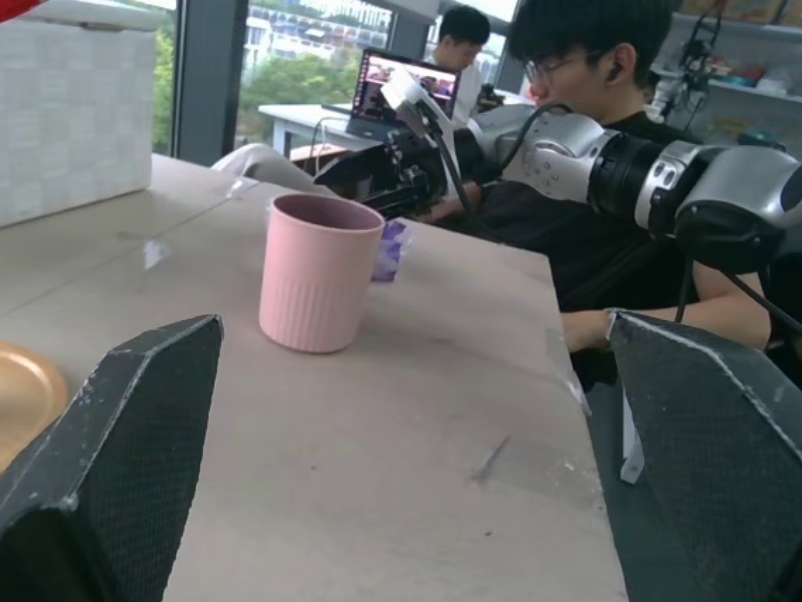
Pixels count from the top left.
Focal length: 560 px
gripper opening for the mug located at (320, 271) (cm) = 7.4
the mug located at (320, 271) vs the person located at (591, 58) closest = mug
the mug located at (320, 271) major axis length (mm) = 117
